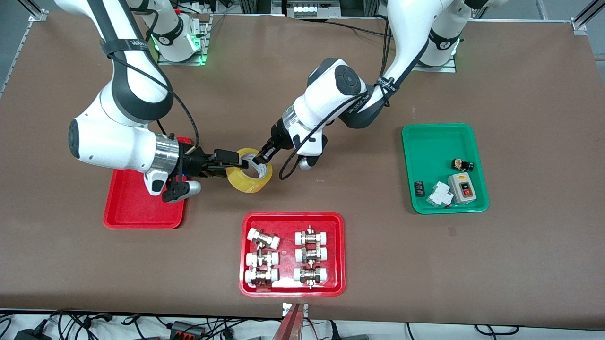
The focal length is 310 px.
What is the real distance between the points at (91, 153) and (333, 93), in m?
0.451
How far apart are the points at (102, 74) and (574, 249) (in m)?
1.857
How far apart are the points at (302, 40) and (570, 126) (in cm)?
109.5
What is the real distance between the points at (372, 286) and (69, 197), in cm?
108.7
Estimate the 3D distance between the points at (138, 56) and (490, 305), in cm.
116.5
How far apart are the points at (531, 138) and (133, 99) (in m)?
1.309
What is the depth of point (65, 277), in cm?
99.7
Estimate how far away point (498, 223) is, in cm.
105.4
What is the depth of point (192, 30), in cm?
126.3
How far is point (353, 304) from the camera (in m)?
0.973
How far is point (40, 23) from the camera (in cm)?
134.0
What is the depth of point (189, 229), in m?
1.046
